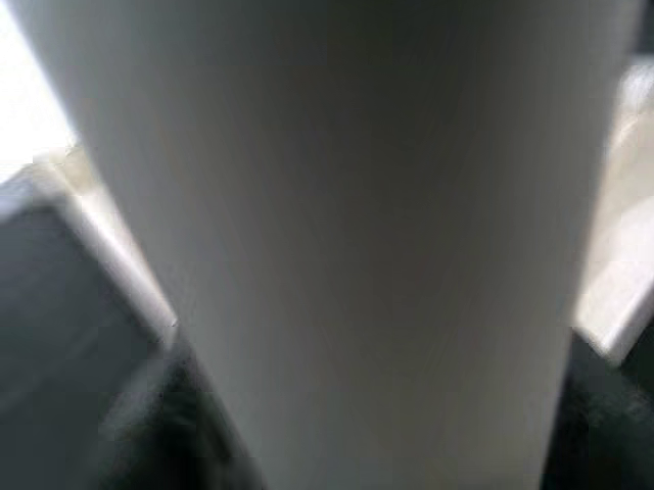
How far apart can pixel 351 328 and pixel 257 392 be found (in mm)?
23

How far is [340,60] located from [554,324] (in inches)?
1.83

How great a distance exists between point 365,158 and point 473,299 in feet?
0.074

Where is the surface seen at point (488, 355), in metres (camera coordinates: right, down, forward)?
(0.021, 0.015, 0.055)

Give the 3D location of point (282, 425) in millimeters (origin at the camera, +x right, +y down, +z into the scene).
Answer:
(-7, 30, 67)

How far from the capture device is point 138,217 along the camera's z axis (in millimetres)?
55

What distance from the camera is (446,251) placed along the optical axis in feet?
0.150

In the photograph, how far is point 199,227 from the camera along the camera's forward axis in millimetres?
50

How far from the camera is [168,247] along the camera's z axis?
5.5 centimetres

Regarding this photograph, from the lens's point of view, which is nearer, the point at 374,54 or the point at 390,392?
the point at 374,54

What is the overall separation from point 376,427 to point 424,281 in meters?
0.028

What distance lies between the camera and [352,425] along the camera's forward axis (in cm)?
6.3

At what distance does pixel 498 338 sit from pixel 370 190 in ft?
0.091

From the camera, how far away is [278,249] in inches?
1.87

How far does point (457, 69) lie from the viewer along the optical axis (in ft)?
0.123

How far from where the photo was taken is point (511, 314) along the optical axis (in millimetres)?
53

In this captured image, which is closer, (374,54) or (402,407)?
(374,54)

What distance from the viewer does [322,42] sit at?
36mm

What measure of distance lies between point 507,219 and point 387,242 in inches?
0.54

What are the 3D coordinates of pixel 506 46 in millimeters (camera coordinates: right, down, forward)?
(16, -17, 37)
